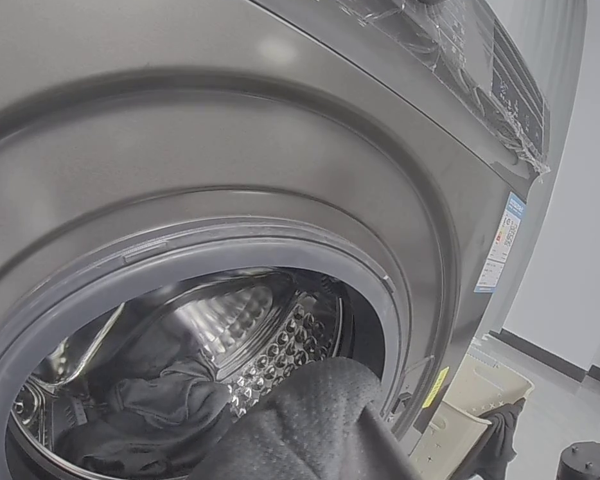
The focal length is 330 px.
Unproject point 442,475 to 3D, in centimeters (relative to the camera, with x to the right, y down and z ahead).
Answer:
(27.3, 47.3, 55.5)

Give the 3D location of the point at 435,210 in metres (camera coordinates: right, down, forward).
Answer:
(0.099, -0.021, 0.233)

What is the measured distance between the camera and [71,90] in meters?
0.096

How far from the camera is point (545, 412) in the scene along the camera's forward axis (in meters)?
1.262

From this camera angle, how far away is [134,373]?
48.4 cm

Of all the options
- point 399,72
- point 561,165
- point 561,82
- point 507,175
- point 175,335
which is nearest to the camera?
point 399,72

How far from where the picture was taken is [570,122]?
184.3cm

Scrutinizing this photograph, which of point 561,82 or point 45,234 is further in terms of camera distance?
point 561,82

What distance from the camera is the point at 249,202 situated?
0.161m

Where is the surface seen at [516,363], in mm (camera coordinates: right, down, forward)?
(1363, 817, 1835)

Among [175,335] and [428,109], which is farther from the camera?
[175,335]

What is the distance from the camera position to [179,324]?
0.510 m

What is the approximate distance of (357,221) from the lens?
0.206 meters

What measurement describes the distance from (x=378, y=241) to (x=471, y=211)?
0.325 ft

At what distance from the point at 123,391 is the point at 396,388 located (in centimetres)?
40.0

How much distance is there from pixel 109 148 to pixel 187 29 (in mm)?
55

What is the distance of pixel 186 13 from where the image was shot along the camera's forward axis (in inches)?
4.07

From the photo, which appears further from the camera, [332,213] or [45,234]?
[332,213]

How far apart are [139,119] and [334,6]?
0.099m

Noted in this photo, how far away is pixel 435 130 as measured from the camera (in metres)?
0.197

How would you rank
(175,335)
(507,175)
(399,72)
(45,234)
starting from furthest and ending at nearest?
1. (175,335)
2. (507,175)
3. (399,72)
4. (45,234)

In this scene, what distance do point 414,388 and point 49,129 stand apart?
0.368m

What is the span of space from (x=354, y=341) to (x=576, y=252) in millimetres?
2332
